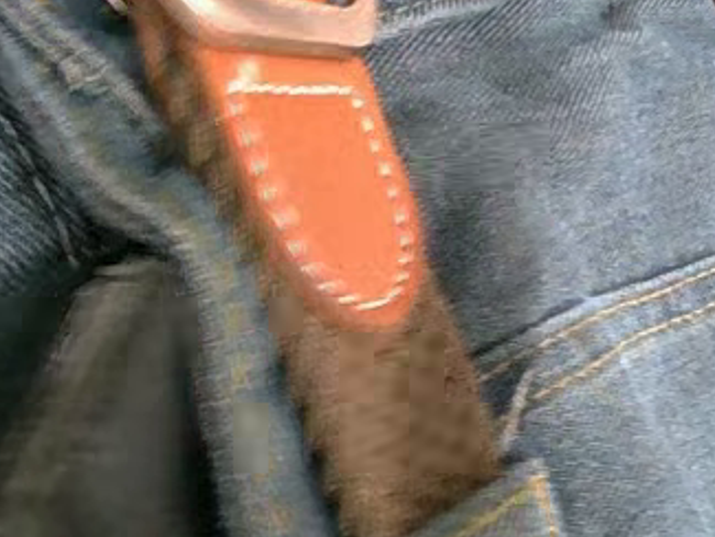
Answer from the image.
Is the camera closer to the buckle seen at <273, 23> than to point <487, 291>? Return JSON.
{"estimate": true}
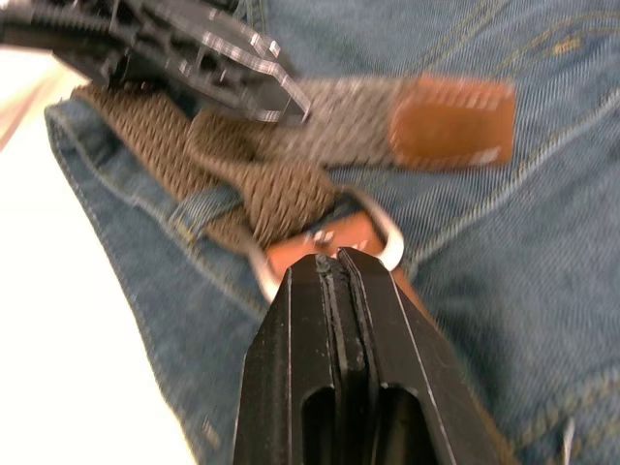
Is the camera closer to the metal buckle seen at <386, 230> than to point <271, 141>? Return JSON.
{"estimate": true}
